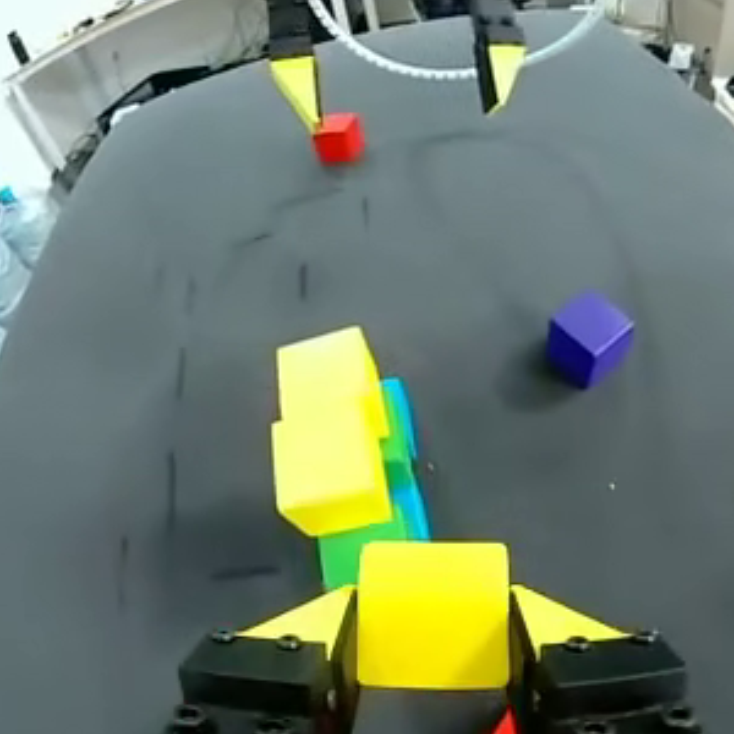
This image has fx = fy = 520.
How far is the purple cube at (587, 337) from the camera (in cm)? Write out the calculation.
Actual span: about 4.3 cm
Edge pixels: (556, 370), (616, 309)
Span in the image = sqrt((616 - 556)^2 + (370 - 309)^2) = 86 px
Distance = focal length * actual span / span in the image = 520 * 4.3 / 86 = 26.0 cm
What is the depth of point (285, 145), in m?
0.415
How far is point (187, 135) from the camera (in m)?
0.468
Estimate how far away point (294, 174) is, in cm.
38.6
